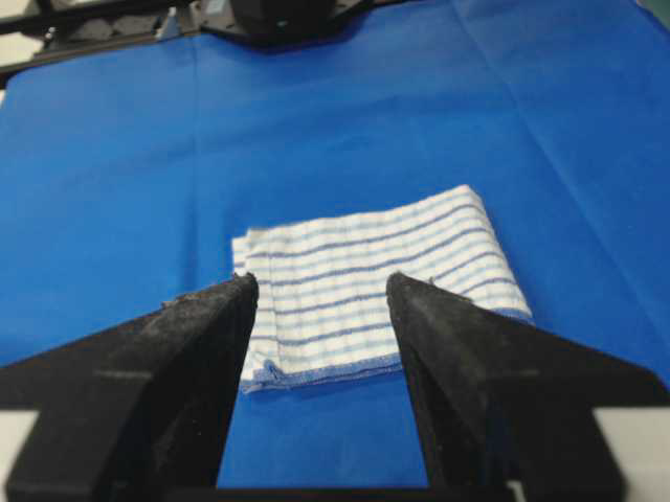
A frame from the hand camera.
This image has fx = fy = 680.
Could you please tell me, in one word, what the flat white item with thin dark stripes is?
Towel
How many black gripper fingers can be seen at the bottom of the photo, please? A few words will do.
Two gripper fingers
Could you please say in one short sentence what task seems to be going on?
The gripper seems to be folding or handling a striped cloth on a blue surface.
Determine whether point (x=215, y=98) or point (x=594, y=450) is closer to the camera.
Point (x=594, y=450).
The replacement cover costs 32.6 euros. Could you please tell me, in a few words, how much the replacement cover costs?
32.6 euros
